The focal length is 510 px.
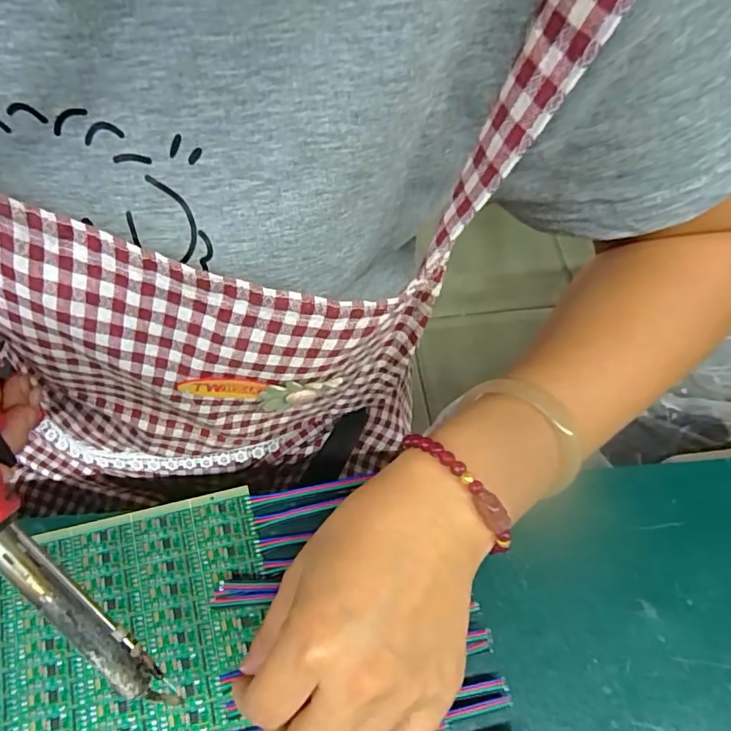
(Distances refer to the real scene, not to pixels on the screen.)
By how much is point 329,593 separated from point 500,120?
170mm

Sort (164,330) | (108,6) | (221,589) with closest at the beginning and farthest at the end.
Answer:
(108,6) < (164,330) < (221,589)

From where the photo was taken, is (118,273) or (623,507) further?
(623,507)

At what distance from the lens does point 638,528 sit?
0.925 ft

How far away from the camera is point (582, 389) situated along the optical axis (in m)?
0.255

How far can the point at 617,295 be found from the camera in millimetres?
276

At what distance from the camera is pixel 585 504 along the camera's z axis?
28.4cm

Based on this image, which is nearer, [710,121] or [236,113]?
[236,113]

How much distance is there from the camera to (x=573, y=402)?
0.251 metres

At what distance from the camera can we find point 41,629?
212 mm

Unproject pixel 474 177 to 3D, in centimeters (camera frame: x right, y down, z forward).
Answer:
(3.4, -6.2, 20.2)

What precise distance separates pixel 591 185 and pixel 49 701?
338mm

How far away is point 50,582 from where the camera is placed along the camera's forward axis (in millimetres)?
166

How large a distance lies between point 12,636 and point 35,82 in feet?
0.779

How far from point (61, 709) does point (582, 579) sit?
0.263 m

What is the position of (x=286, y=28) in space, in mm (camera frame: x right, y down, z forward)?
(-26, -96, 167)

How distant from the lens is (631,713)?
0.768 feet

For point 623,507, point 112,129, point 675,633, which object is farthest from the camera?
point 623,507

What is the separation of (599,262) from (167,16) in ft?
0.778

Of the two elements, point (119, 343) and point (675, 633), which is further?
point (675, 633)

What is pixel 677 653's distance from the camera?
9.89 inches

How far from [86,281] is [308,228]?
3.39 inches

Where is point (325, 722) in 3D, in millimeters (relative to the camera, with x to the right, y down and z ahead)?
(-14, 128, 163)
